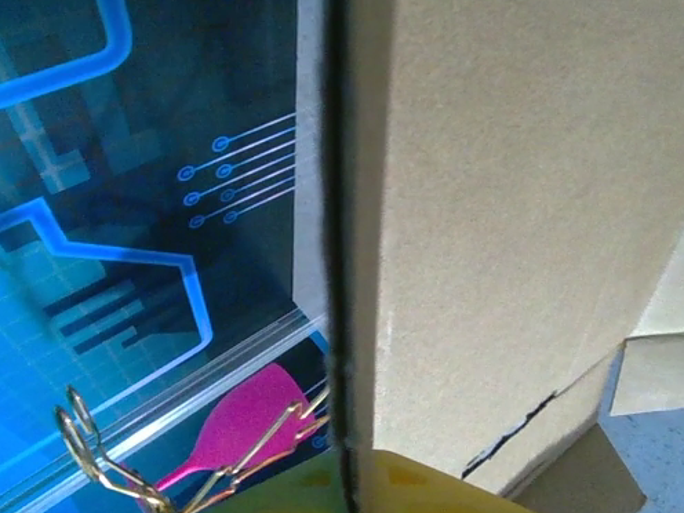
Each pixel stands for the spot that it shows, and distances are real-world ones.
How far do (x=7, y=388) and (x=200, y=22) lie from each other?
432mm

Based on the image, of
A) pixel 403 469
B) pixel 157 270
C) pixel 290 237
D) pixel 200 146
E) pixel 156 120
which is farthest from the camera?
pixel 290 237

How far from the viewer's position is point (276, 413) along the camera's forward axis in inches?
19.99

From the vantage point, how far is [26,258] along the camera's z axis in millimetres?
472

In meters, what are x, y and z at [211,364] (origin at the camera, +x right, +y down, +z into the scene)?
(-0.200, 0.167, 0.829)

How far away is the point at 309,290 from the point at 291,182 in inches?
7.75

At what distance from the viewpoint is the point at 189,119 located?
47.8 cm

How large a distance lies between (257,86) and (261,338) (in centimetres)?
46.4

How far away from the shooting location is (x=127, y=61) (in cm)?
40.3

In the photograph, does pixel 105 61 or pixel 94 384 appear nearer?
pixel 105 61

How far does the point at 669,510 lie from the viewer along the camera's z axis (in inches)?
15.17

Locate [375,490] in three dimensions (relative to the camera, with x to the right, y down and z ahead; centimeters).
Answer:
(0.5, 3.2, 7.3)

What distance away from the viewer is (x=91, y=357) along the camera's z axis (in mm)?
630

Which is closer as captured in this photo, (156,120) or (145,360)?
(156,120)

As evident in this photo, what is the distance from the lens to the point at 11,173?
16.05 inches

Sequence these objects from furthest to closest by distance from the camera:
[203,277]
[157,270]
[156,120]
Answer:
[203,277]
[157,270]
[156,120]

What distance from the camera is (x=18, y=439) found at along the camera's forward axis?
0.649m

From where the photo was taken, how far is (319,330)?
2.902 ft

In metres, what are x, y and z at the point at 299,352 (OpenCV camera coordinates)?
(-0.069, 0.158, 0.889)

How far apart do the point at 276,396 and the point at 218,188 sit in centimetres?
22.0

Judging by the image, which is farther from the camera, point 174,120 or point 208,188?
point 208,188

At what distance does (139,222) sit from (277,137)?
162mm

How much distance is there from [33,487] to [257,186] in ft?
1.680
